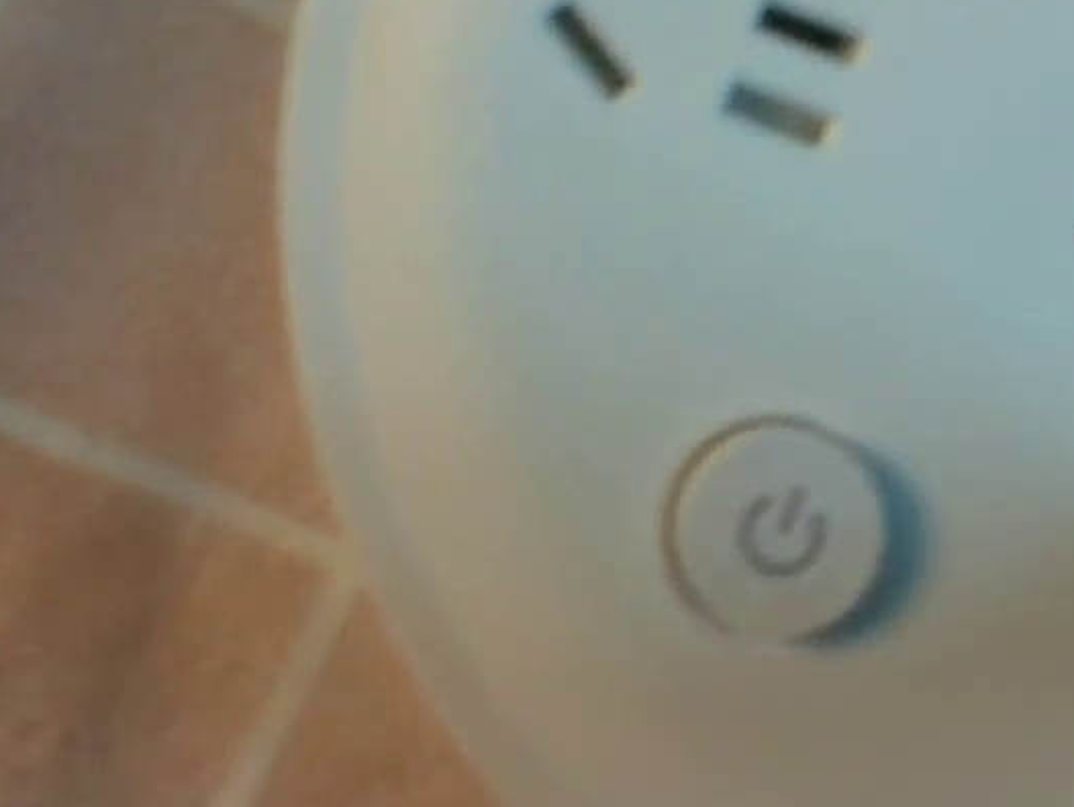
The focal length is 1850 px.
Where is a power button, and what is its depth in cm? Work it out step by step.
Location: (776, 519)
Edges: (666, 531), (887, 531)
Span in the image = 887 − 666 = 221 px
True span ≈ 1.5 cm
Depth = focal length × true span ÷ span in the image = 1850 × 1.5 ÷ 221 = 12.6 cm
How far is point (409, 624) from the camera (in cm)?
13.2
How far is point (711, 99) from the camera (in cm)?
13.0
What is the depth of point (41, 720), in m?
0.152
